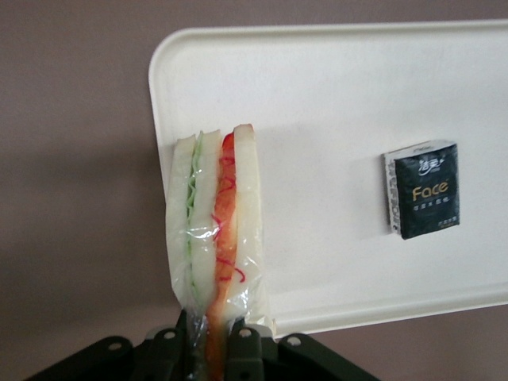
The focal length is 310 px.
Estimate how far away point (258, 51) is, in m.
0.23
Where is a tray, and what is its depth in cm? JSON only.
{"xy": [336, 97], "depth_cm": 24.8}
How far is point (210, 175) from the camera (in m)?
0.15
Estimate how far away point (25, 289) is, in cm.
26.0
